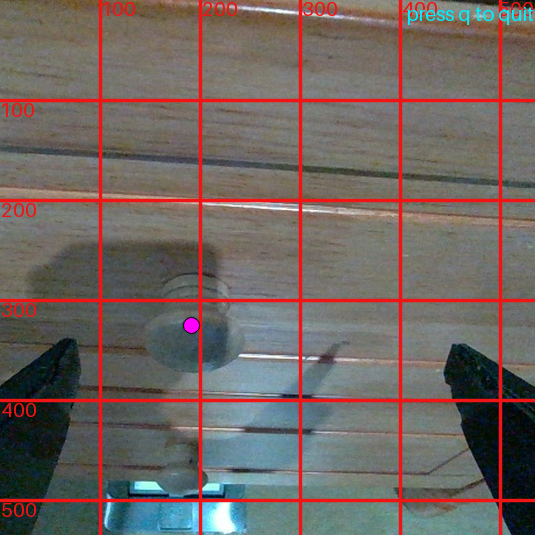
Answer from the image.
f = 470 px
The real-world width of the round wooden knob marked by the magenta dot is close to 1.9 cm.
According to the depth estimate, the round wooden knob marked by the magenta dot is 9.8 cm from the camera.
